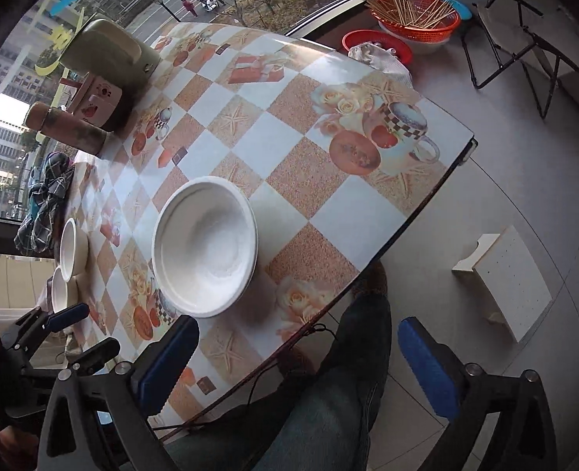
What is the distance between the camera and the large white bowl at (x=204, y=250)? Tell me briefly.
Looks like 267 mm.
Say the depth of the spot at pixel (x=246, y=52). Tell me briefly.
Around 309 mm.
Which is nearer in depth, the spot at pixel (x=438, y=157) or the spot at pixel (x=118, y=190)? Tell me briefly.
It's the spot at pixel (x=438, y=157).
Please give distance of the spot at pixel (x=279, y=177) from the large white bowl at (x=204, y=250). Tell me briefly.
About 119 mm, straight-line.
what depth is the spot at pixel (x=444, y=293) at
Tell me briefly.
630 mm, roughly.
what's the real distance the spot at pixel (x=274, y=342) to the spot at pixel (x=444, y=293)
Tell me briefly.
Just about 647 mm.
Where along the depth axis is the spot at pixel (x=274, y=342), counting from the camera? Tell me briefly.
About 233 mm.
